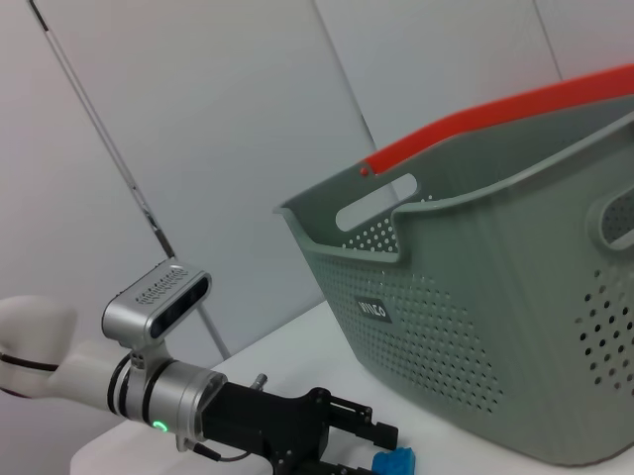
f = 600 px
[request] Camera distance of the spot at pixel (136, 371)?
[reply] Close to 19.3 inches.
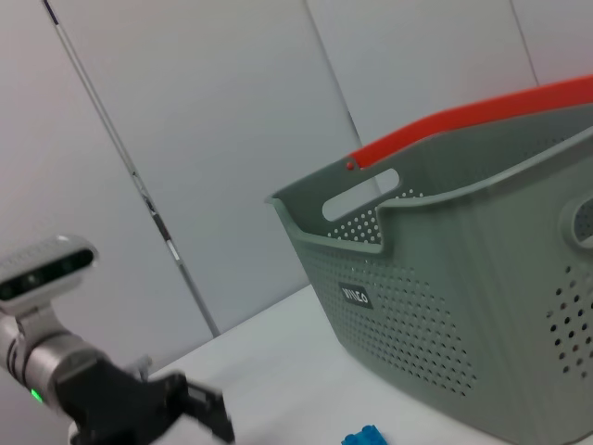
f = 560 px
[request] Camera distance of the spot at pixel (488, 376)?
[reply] Close to 14.6 inches.
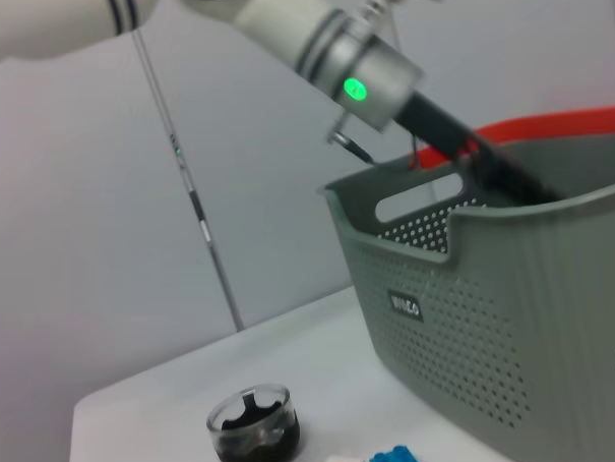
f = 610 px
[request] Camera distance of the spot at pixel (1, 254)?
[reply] Close to 32.3 inches.
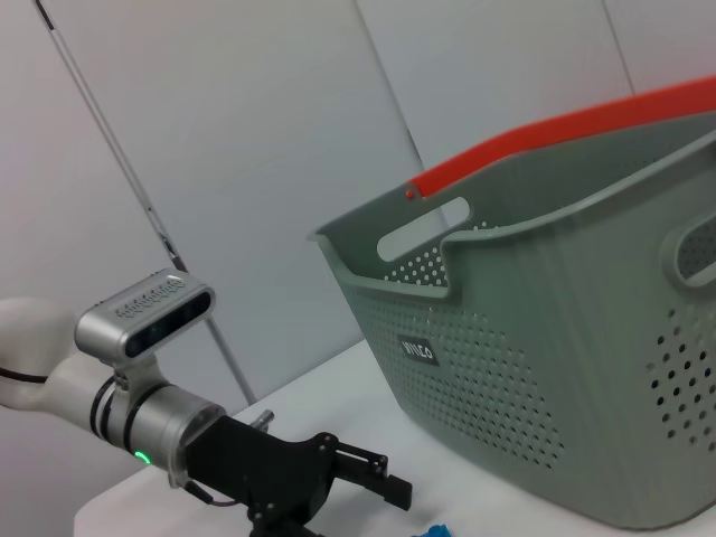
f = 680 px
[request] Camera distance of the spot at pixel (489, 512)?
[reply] Close to 18.3 inches.
